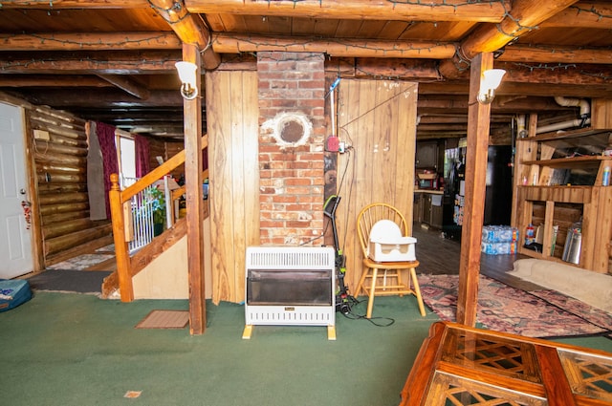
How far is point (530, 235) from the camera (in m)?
4.664
